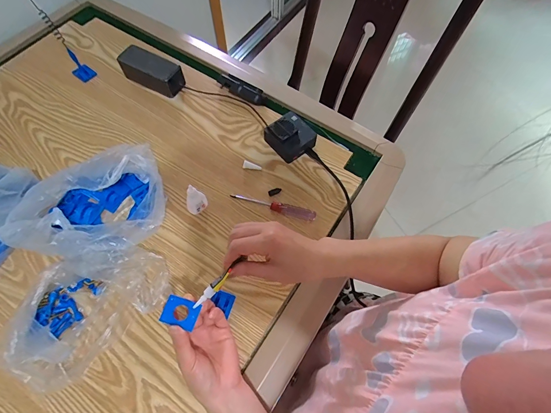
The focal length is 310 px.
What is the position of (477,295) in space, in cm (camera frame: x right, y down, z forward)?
(19.9, 8.8, 30.8)

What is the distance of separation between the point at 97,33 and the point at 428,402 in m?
0.925

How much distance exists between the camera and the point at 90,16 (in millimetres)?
763

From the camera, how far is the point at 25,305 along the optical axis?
0.408m

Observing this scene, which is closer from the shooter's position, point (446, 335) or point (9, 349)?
point (446, 335)

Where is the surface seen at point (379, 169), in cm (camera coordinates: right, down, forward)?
(20.3, -7.2, 61.0)

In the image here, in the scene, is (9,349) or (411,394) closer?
(411,394)

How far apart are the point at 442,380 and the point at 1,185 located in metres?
0.634

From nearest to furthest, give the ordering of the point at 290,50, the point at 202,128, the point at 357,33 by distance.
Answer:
1. the point at 202,128
2. the point at 357,33
3. the point at 290,50

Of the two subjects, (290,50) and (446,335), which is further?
(290,50)

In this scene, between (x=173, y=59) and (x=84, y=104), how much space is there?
8.30 inches

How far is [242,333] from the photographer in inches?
18.13

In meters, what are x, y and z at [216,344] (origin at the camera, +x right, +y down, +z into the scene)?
(-0.075, 0.177, 0.401)

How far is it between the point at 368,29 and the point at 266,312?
2.455ft

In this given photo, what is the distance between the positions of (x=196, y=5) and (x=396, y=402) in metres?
1.472

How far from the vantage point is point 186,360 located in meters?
0.361

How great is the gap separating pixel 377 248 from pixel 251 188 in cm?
25.7

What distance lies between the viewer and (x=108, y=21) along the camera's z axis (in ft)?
2.455

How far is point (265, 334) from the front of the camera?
467mm

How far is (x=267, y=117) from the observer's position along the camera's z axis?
63.9 cm

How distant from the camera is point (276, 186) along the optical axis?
56.9 centimetres

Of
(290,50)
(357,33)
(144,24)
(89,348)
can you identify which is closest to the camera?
(89,348)

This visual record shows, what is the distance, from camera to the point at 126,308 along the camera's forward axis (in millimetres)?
471
